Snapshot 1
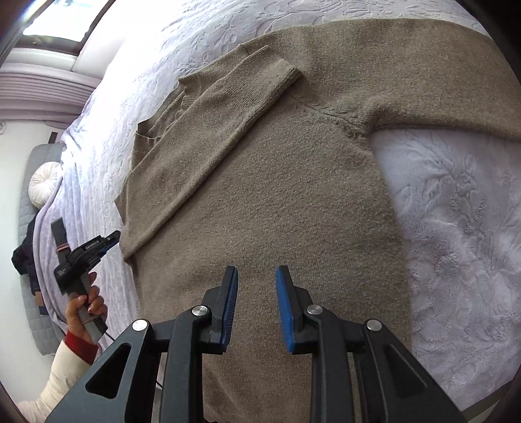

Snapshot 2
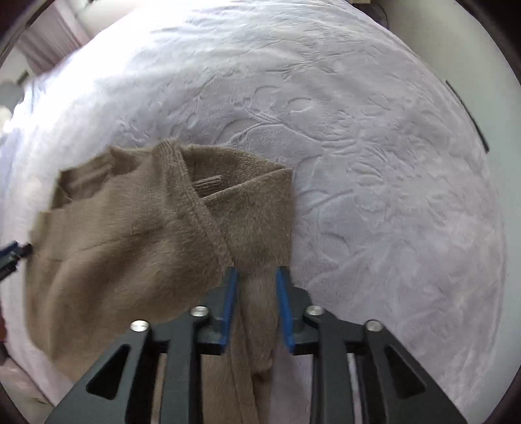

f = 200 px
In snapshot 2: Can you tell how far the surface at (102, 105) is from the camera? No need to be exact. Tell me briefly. It's roughly 0.21m from the lens.
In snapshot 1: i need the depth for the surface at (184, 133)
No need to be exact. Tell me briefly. 0.20m, roughly.
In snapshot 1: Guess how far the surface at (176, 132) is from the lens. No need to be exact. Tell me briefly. Roughly 0.21m from the viewpoint.
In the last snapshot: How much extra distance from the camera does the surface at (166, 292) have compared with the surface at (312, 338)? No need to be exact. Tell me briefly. Depth difference is 0.06m.
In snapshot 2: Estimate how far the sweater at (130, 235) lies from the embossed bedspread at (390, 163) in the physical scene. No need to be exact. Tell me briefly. Somewhere around 0.22m.
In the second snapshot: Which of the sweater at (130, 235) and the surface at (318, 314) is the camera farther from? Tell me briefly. The sweater at (130, 235) is the more distant one.
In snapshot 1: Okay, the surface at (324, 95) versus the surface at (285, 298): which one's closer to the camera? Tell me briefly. The surface at (285, 298).
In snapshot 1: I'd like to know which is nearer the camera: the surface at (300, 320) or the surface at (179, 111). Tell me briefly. Should be the surface at (300, 320).
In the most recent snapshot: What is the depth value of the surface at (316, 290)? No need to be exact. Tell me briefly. That's 0.13m.
